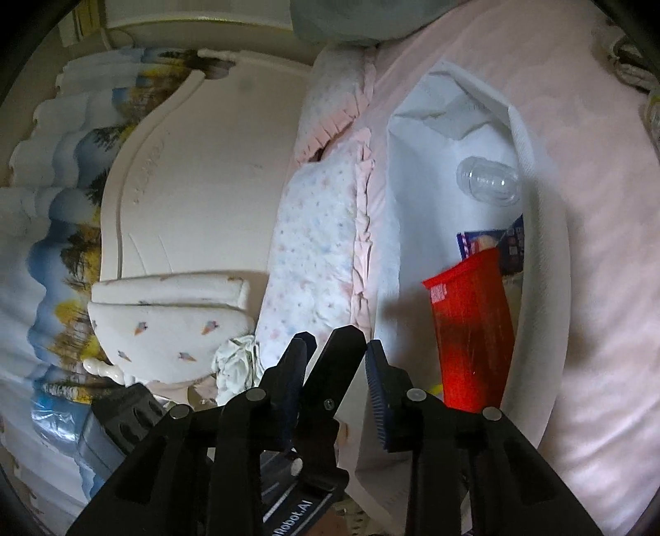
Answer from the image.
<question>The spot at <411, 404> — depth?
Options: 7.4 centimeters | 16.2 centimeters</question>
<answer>7.4 centimeters</answer>
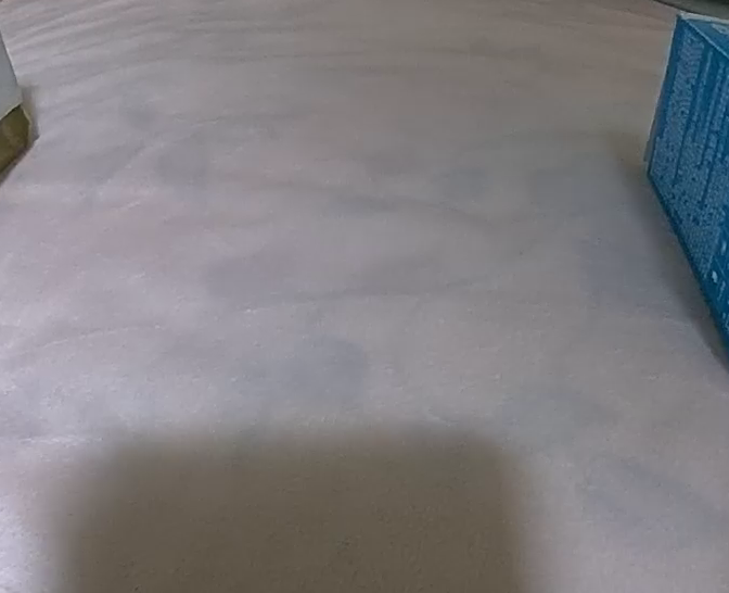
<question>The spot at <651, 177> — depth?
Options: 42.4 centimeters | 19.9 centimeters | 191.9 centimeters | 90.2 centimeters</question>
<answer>19.9 centimeters</answer>
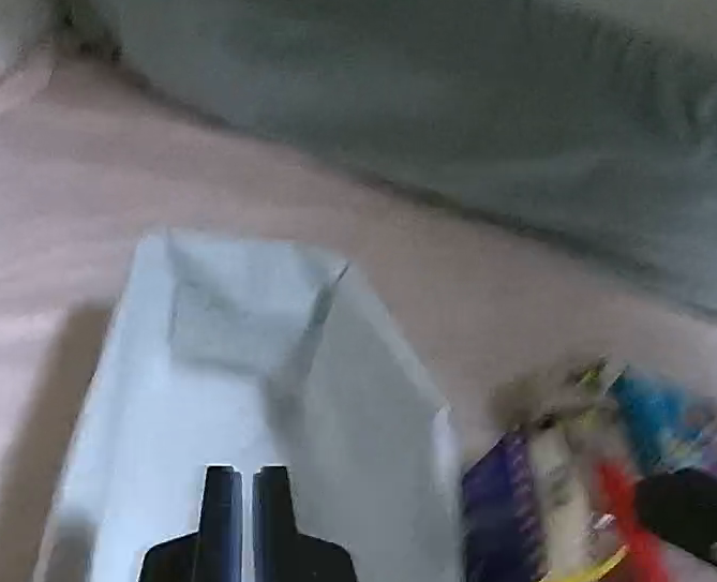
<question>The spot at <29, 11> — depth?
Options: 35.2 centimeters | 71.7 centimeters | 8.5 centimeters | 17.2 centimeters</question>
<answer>71.7 centimeters</answer>
